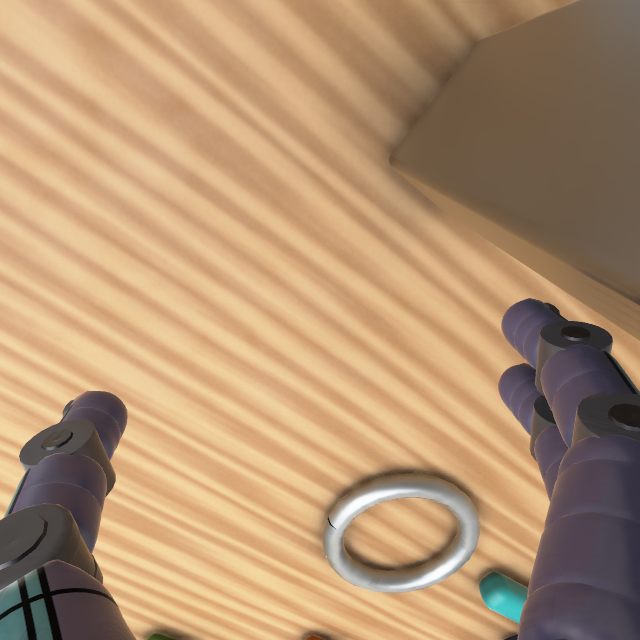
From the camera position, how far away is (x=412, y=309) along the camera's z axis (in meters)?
0.228

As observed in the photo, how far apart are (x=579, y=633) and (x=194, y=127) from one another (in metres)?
0.200

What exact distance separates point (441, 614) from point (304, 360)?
0.248 metres

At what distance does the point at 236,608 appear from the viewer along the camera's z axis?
0.323m

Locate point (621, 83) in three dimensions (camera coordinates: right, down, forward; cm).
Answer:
(5.2, -4.1, 7.6)

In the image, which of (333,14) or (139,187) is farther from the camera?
(139,187)

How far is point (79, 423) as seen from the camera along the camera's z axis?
8.1cm

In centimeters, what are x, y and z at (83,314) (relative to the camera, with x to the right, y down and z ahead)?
(-11.8, -0.3, 22.0)

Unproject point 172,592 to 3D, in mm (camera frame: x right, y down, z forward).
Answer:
(-104, 192, 312)

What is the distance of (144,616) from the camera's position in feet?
1.055

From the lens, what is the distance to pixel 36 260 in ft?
0.682

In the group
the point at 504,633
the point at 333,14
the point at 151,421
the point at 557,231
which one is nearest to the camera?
the point at 557,231

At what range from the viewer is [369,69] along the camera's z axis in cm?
18.1

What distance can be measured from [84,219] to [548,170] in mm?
192

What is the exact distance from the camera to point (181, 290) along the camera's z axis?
218 millimetres

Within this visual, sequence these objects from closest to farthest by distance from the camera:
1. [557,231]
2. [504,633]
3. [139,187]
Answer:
[557,231]
[139,187]
[504,633]

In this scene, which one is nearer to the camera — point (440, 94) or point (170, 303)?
point (440, 94)

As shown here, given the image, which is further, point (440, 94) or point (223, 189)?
point (223, 189)

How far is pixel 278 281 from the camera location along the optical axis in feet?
0.716

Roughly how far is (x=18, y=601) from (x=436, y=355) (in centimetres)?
21.5

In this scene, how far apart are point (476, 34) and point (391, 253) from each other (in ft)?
0.311

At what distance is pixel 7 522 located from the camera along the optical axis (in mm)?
61

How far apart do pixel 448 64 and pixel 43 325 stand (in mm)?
223
